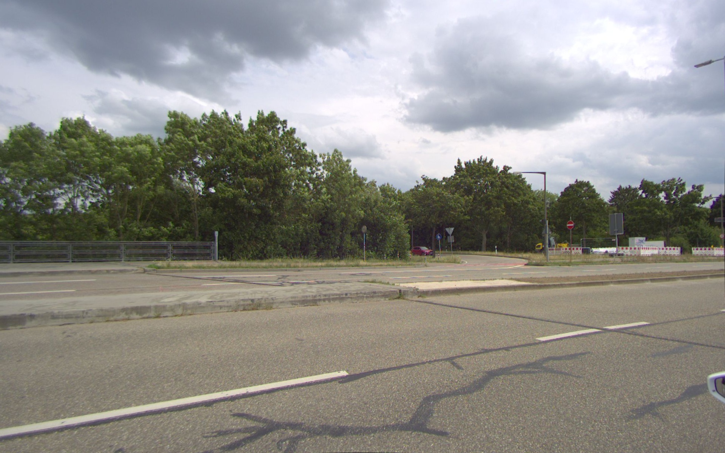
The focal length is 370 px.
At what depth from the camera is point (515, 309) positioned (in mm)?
7245

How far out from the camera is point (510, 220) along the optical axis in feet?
224

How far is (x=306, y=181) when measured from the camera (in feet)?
94.9

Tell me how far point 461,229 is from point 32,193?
6631 centimetres

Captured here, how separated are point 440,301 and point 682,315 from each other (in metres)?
4.54

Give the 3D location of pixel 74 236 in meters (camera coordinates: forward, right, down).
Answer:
(21.13, -16.54, 0.40)

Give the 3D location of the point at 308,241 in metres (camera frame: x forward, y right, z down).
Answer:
(26.91, -4.12, 0.85)

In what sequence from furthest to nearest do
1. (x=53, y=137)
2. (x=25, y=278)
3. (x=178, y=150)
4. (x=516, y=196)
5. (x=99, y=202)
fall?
(x=516, y=196) → (x=99, y=202) → (x=178, y=150) → (x=53, y=137) → (x=25, y=278)

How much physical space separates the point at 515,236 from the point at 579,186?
14248mm

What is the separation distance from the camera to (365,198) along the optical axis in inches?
1317

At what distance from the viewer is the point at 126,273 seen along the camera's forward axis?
14970 mm

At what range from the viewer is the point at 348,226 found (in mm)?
35462

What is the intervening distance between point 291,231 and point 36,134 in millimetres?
14265

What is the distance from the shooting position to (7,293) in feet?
29.6

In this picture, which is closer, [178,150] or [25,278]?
[25,278]

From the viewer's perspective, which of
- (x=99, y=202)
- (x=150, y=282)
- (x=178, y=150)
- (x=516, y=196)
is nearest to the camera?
(x=150, y=282)

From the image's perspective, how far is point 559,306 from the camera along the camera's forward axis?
25.5ft

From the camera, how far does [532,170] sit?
35.1m

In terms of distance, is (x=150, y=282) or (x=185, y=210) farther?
(x=185, y=210)

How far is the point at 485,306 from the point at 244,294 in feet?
15.7

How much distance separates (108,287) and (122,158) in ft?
37.9

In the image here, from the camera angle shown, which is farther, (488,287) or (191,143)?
(191,143)

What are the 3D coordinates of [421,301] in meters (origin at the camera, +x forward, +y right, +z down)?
(7.91, 1.20, 1.47)
